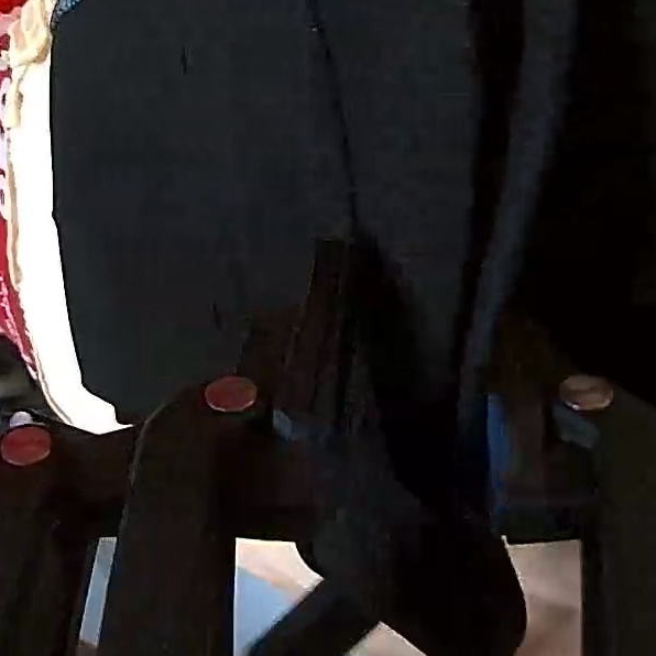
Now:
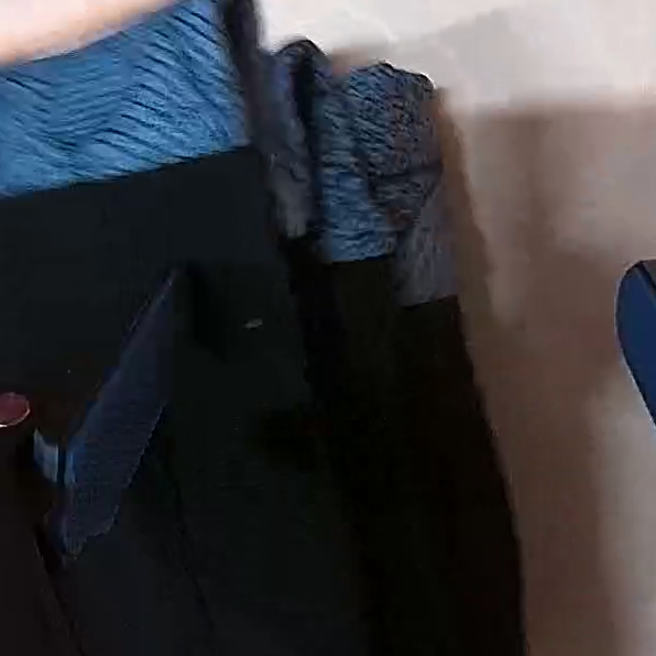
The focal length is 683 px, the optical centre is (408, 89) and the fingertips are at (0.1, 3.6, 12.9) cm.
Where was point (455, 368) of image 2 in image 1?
out of view
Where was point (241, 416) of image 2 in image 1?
[395, 5]
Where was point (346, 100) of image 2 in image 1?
out of view
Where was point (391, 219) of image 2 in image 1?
out of view
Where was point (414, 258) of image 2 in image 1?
out of view
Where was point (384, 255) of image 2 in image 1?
out of view
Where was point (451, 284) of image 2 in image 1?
out of view
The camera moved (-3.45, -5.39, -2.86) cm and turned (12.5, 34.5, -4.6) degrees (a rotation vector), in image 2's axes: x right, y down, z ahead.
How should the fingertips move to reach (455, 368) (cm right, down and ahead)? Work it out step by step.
Match in image 1: out of view, so can't triangulate
Depth by eye ≈ 14.1 cm
Right of the camera ≈ 1.0 cm
Down from the camera ≈ 6.1 cm
From the fingertips = (right, down, depth) - fingertips = (1.0, 6.1, 14.1) - (0.1, 3.6, 12.9) = (0.9, 2.5, 1.2) cm
Is that point where the fingertips would close? no
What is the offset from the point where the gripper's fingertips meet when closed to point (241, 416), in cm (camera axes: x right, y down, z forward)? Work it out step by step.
Match in image 1: (395, 5)
Lens distortion: large, but it mostly cancels out here
With the camera's turn undone = (395, 5) rotated by (-12.5, -34.5, 4.6) degrees = (-79, 137)
Shift in x = -79 - 241 = -320 px
Pixels from centre = -79 - 408 = -487 px
Depth = (focal length × move right - pixels from centre × move ahead) / shift = (683 × (-3.45) - (-487) × (-2.86)) / (-320) = (-2356.35 - 1392.82) / (-320) = -3749.17 / (-320) = 11.7 cm
Right of the camera ≈ -3.2 cm
Down from the camera ≈ 6.2 cm
From the fingertips = (right, down, depth) - fingertips = (-3.2, 6.2, 11.7) - (0.1, 3.6, 12.9) = (-3.3, 2.6, -1.2) cm
Is that point where the fingertips would close? no
